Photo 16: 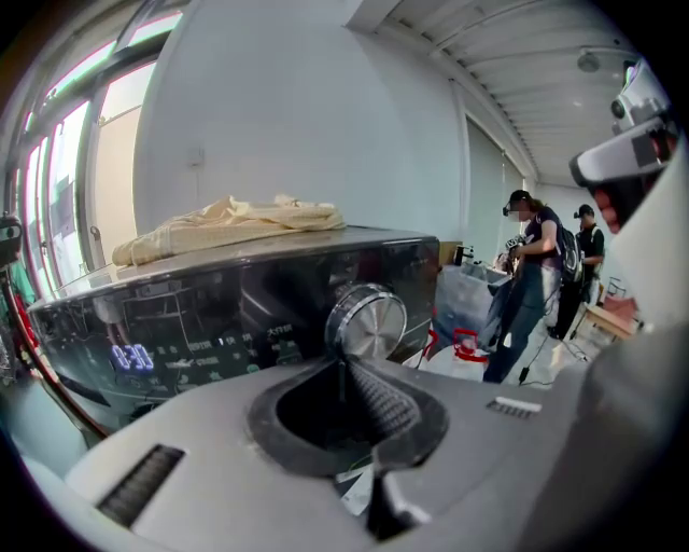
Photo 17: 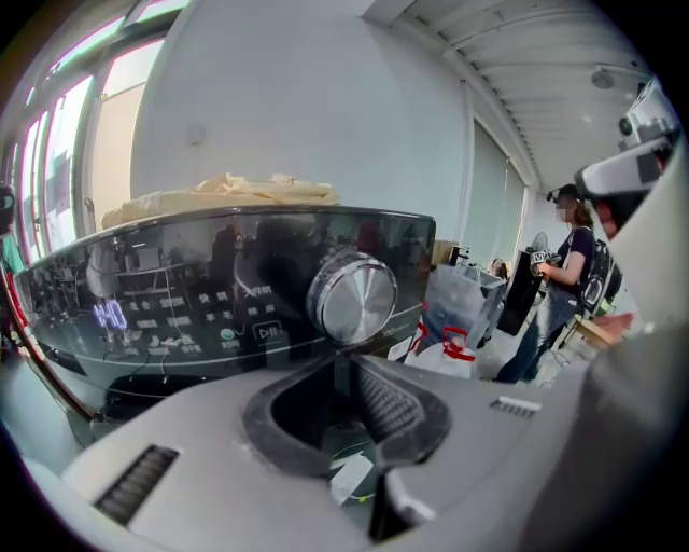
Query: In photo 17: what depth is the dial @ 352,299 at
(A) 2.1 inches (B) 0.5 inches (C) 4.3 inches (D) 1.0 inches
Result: C
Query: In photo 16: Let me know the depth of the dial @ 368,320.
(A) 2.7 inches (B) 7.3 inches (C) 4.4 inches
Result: C
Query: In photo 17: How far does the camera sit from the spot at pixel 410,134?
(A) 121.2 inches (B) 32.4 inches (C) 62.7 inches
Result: B
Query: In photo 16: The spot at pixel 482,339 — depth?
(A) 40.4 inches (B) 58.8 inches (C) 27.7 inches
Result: A
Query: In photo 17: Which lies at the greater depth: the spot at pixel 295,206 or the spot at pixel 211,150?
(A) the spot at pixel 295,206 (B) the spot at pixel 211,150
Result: B
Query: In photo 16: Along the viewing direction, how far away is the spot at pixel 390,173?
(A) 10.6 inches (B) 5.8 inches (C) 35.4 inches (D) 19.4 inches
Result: C
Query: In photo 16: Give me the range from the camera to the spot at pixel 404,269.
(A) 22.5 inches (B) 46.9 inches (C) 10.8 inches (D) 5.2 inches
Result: D
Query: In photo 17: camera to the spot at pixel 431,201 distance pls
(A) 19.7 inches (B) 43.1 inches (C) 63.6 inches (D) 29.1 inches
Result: B
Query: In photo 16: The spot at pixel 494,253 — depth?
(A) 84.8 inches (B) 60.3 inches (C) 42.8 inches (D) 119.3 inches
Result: A
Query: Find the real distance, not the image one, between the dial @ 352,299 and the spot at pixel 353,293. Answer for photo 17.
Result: 0.2 inches
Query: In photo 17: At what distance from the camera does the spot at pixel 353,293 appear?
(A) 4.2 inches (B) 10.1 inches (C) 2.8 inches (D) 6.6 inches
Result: A
